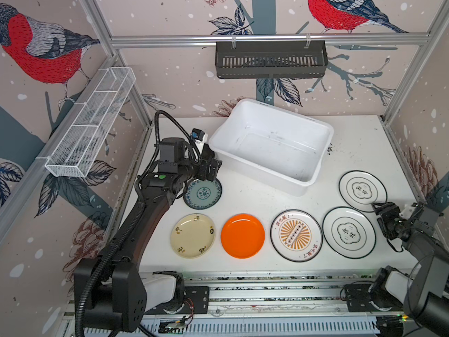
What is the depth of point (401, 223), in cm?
75.6
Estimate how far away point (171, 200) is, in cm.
58.3
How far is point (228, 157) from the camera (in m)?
0.924
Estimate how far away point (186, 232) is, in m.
0.883
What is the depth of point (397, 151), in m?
1.170
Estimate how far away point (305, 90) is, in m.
1.164
